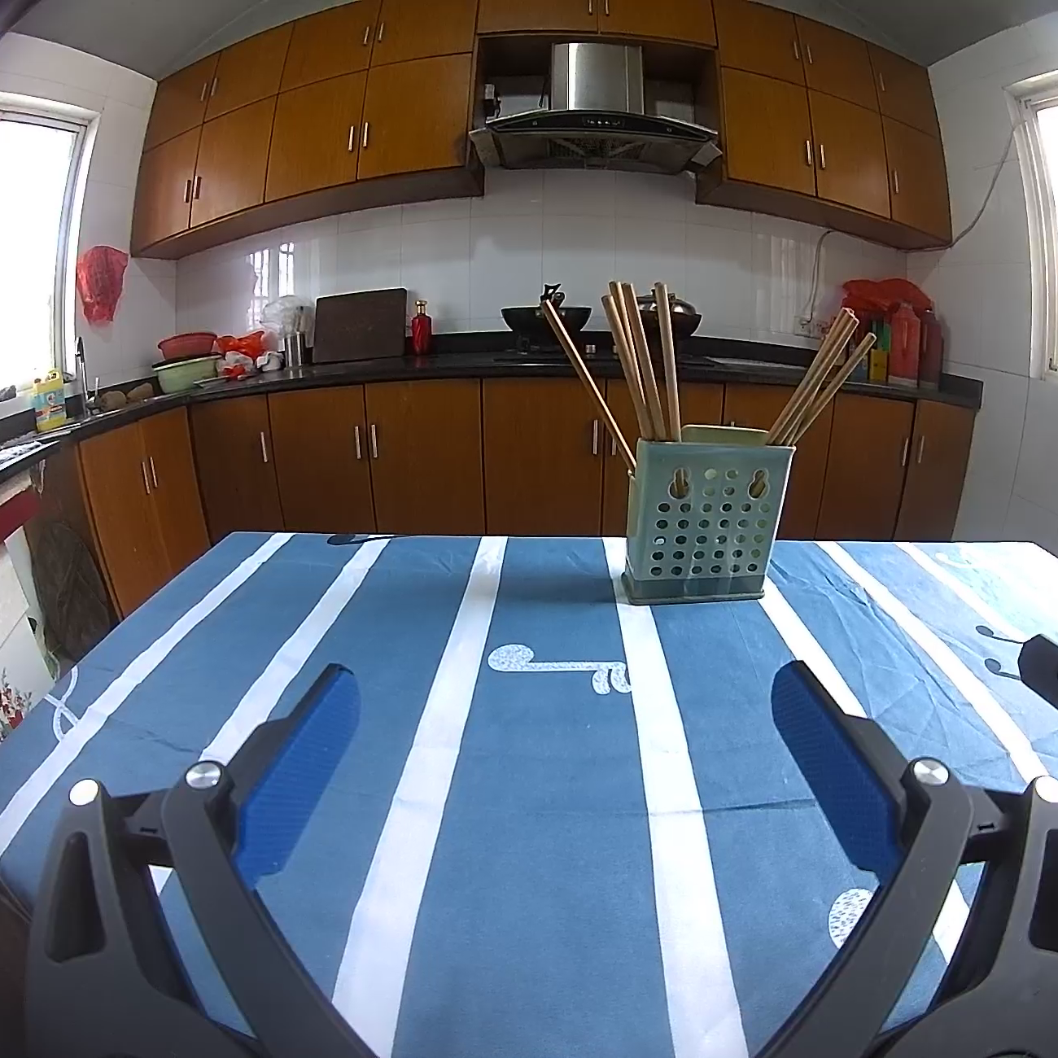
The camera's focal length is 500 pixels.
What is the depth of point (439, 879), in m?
0.179
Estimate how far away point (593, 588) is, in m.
0.441
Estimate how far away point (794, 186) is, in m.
1.362
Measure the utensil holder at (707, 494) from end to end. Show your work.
Actual size ≈ 15.1 cm
Edges: (702, 600), (714, 426)
Size in the image = √((714 − 702)² + (600 − 426)²) = 174 px
